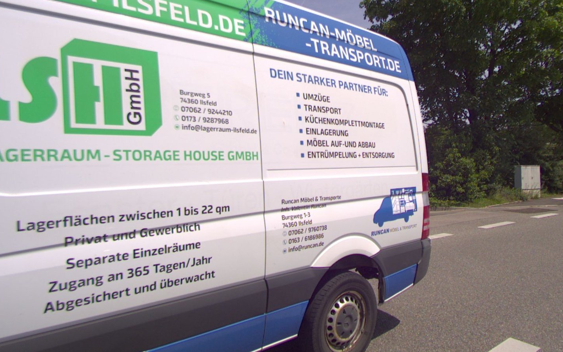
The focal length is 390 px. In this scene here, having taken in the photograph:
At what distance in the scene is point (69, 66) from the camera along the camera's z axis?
1858 millimetres

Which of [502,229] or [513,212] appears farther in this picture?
[513,212]

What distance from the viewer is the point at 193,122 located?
2180 millimetres

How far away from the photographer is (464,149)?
1471 centimetres

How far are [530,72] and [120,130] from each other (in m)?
19.7

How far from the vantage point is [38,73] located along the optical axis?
5.86 ft

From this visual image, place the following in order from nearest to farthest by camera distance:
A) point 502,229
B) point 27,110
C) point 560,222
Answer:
point 27,110, point 502,229, point 560,222

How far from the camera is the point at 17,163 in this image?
1.72 m

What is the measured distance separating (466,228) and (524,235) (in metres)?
1.24

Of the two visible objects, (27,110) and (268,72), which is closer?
(27,110)

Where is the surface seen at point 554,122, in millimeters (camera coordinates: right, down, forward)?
(14266, -2702, 19232)

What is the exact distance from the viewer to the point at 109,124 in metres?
1.94

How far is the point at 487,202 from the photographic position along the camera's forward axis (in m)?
14.2

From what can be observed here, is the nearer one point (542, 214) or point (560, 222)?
point (560, 222)

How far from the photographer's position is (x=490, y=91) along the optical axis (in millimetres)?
15371

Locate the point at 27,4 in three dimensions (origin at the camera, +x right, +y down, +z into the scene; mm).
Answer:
(-1102, -724, 1772)

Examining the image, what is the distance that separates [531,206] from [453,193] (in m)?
2.63

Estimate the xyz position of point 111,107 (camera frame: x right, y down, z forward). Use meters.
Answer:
(-0.82, -0.32, 1.96)

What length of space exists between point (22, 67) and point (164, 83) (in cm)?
61

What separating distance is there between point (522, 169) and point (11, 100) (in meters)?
17.6

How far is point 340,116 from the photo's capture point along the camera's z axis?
9.44 feet

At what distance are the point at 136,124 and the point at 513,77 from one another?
19.2 metres

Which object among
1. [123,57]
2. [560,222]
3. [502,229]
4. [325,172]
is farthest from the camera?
[560,222]
